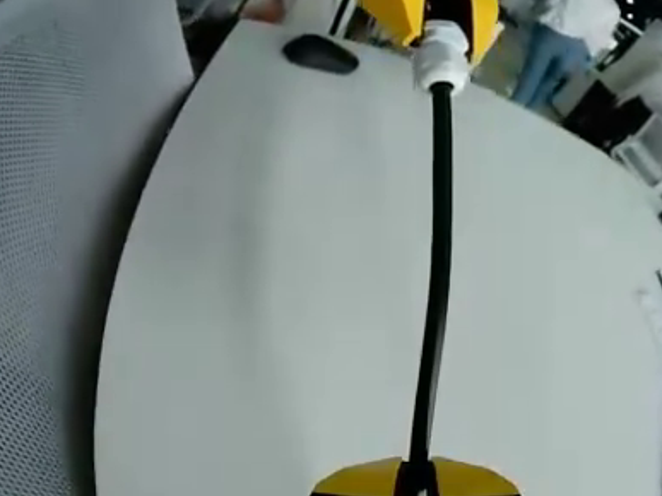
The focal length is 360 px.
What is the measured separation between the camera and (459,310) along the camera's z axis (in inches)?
9.96

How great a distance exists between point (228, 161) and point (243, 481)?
227mm

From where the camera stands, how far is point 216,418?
0.539 ft

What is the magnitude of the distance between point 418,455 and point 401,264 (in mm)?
176

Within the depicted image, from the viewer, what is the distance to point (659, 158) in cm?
175.1

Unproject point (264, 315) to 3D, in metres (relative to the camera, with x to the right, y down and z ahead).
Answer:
(-0.040, 0.039, 0.209)

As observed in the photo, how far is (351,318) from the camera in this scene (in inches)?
8.81

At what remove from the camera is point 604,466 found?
0.631 ft

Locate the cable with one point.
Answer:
[435, 288]

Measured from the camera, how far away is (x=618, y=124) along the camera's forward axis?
216.7 cm

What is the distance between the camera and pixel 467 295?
0.265 m

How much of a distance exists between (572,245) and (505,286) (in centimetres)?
16.7

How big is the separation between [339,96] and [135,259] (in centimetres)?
29.1

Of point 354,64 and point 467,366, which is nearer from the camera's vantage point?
point 467,366

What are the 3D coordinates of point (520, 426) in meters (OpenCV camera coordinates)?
(0.127, 0.123, 0.203)

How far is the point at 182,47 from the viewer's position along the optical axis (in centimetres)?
31.7

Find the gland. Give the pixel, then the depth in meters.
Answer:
[438,64], 0.105 meters

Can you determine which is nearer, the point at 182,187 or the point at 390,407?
the point at 390,407

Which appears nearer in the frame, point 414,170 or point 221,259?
point 221,259
